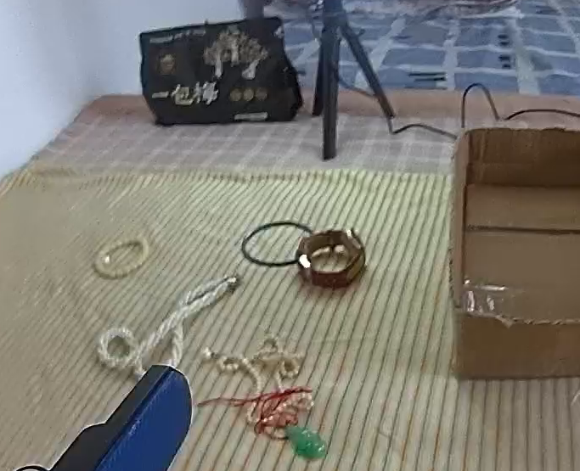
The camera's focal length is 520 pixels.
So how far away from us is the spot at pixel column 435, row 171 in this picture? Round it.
About 55 cm.
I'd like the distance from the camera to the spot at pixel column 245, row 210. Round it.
About 54 cm.
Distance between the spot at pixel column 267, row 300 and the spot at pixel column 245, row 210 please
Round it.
About 14 cm.
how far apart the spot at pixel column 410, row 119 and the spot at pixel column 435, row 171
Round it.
About 14 cm.
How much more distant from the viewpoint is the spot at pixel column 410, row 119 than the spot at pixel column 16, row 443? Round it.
About 33 cm.
